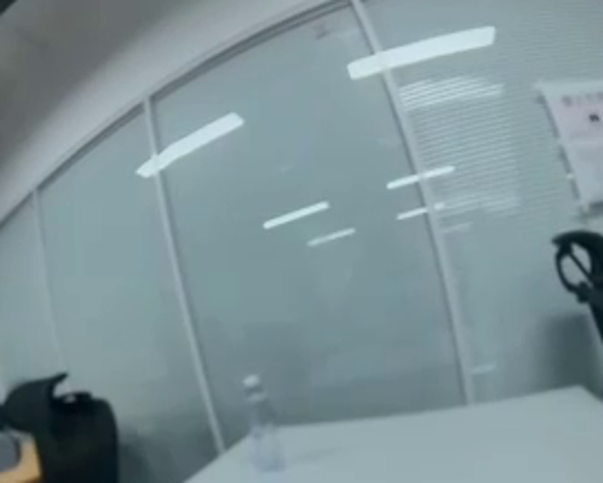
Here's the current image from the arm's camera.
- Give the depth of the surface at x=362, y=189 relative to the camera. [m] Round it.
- 1.26 metres.
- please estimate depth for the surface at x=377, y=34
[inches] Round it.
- 53 inches.
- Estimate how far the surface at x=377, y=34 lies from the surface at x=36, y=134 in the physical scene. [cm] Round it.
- 240 centimetres.
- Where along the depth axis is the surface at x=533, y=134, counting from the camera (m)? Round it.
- 1.09 metres.
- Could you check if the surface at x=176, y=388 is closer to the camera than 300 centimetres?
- Yes.
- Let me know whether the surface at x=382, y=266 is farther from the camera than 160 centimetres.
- No.
